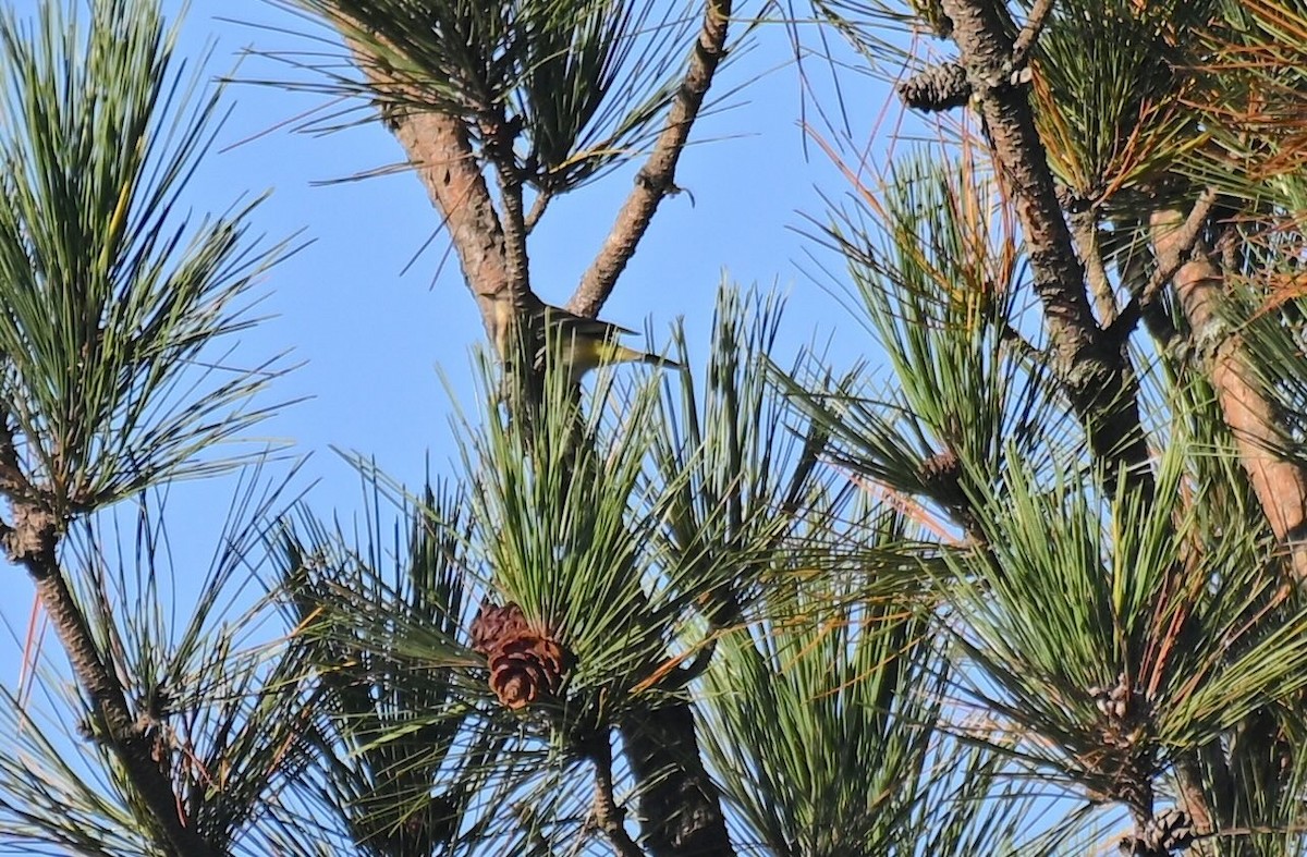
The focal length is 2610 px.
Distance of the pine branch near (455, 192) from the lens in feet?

about 5.6 feet

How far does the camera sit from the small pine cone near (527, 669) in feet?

about 4.8 feet

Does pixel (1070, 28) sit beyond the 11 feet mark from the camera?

no

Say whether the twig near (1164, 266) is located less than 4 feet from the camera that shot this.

no

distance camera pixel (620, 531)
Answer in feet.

about 4.8 feet

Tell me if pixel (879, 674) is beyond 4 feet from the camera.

yes

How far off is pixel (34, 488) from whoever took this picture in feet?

about 4.9 feet

